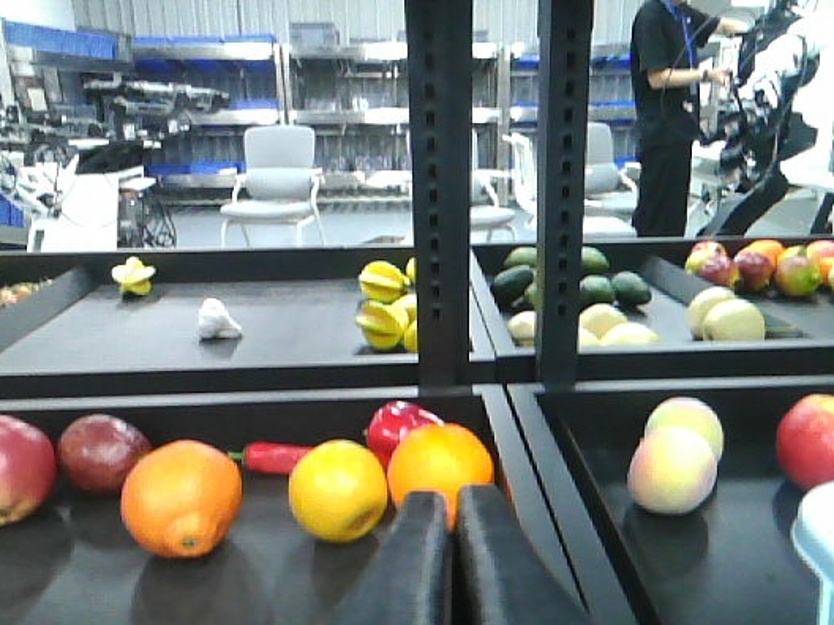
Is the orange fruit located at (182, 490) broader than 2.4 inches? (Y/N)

Y.

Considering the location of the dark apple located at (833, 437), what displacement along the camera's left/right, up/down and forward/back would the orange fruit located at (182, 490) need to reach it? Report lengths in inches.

right: 21.9, up: 1.3 and forward: 3.2

